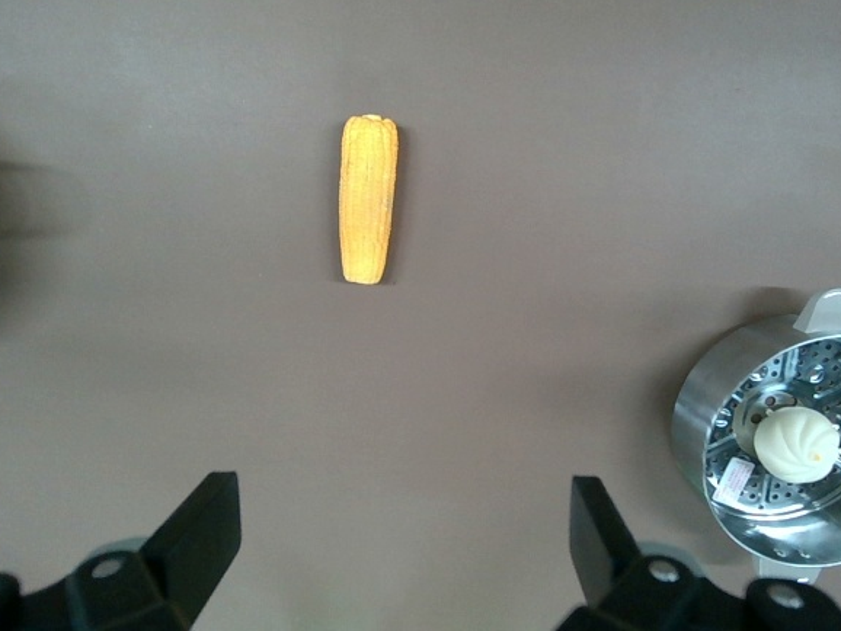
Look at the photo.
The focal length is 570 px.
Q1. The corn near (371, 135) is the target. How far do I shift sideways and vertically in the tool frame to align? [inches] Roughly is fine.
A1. The gripper should go 2 in to the left and 6 in up.

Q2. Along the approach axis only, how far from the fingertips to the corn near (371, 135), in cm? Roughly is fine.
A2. 36 cm.

